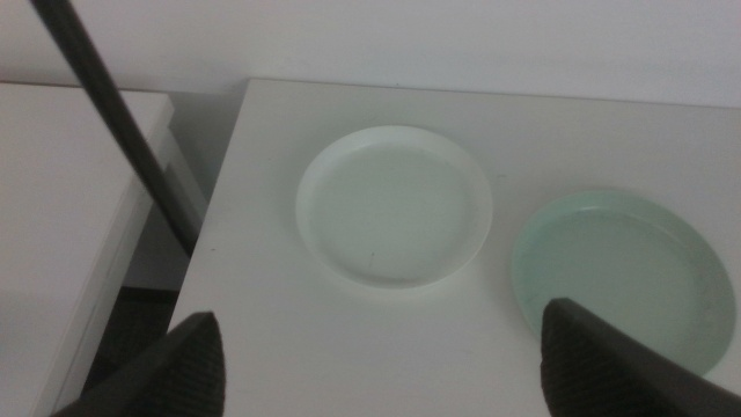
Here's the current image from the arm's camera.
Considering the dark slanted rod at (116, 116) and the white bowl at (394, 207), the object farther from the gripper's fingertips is the white bowl.
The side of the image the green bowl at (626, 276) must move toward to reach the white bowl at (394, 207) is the left.
